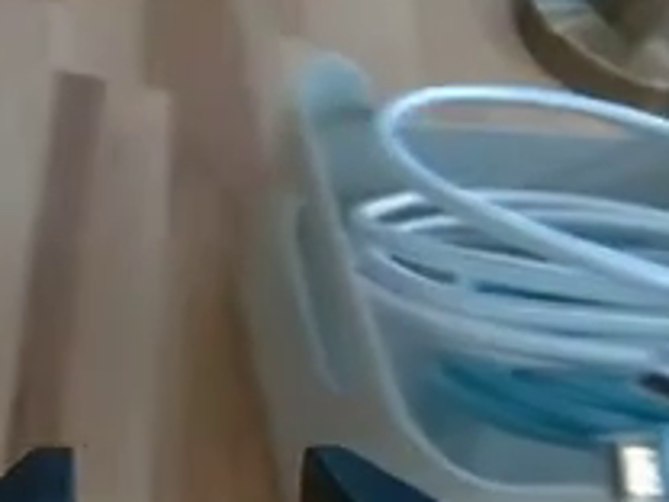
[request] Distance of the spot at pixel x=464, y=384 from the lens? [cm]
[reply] About 28.5 cm.
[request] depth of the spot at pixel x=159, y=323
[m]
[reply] Somewhere near 0.331 m.
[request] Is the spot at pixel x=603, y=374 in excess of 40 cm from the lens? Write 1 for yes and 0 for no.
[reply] 0
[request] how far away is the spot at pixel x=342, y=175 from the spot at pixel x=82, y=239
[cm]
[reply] Straight line: 9.9 cm.
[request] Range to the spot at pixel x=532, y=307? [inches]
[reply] 10.5 in.
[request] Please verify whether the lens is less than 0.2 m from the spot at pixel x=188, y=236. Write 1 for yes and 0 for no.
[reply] 0
